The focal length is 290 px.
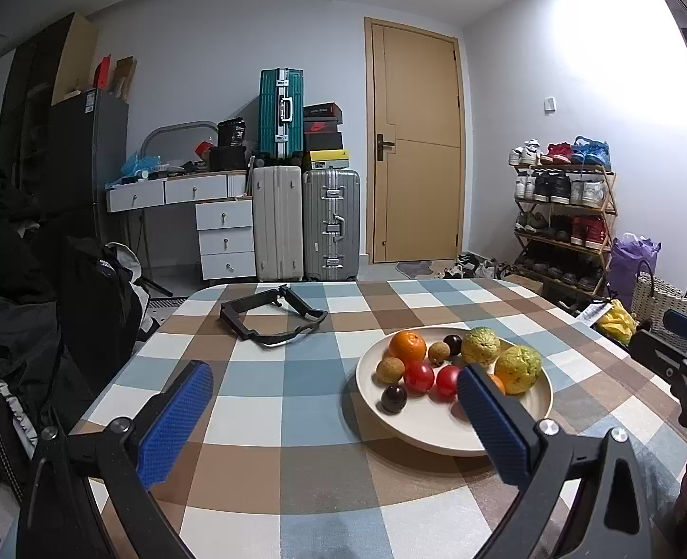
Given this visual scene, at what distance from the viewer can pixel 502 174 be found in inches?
99.15

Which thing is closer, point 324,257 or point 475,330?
point 475,330

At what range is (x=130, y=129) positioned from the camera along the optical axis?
1.990 meters

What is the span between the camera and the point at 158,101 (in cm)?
199.3

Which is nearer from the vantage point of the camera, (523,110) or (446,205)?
(523,110)

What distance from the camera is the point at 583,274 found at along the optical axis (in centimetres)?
146.8

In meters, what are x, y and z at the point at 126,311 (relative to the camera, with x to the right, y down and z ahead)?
(-0.602, 0.089, 0.649)

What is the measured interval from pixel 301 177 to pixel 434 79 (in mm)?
2071

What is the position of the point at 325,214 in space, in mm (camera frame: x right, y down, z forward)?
(-134, -488, 2155)

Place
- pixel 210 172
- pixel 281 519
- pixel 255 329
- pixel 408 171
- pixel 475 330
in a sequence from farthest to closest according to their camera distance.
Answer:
pixel 408 171
pixel 210 172
pixel 255 329
pixel 475 330
pixel 281 519

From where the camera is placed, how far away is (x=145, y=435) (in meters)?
0.059

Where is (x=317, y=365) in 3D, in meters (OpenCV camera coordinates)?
(-0.032, 0.107, 0.354)

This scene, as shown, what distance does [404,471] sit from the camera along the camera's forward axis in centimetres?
19.9

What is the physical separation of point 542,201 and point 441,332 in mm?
1851

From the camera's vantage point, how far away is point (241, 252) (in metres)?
2.083

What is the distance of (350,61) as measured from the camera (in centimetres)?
237.6

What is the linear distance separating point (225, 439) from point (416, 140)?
10.434 ft

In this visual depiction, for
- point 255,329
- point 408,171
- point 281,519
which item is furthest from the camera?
point 408,171

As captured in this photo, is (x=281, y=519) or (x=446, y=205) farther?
(x=446, y=205)

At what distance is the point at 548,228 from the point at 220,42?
10.775 feet

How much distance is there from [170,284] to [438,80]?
3462mm

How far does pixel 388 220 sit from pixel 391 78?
157.1cm

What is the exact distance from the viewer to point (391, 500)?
0.566 ft
